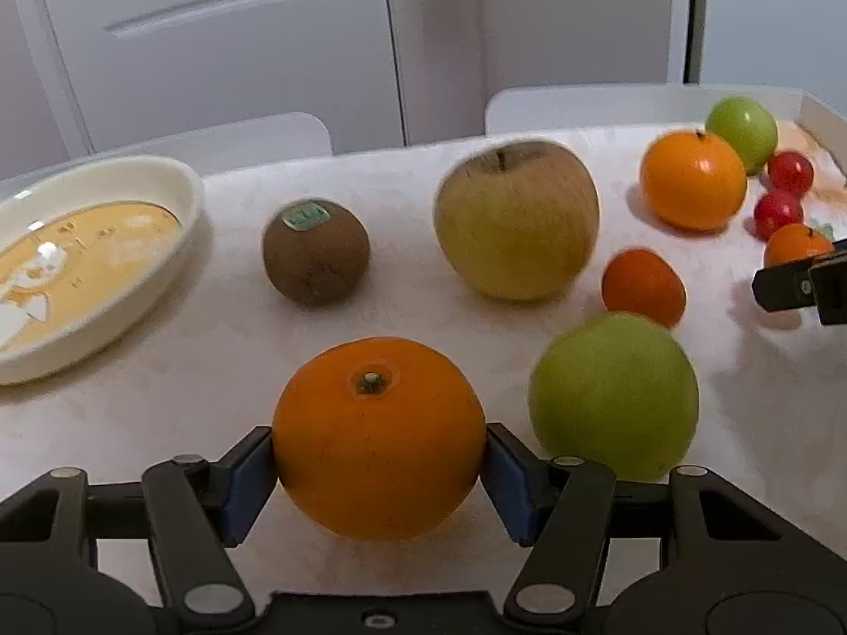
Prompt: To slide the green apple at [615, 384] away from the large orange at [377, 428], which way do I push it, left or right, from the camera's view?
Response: right

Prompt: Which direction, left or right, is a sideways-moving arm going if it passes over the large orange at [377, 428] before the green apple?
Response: right

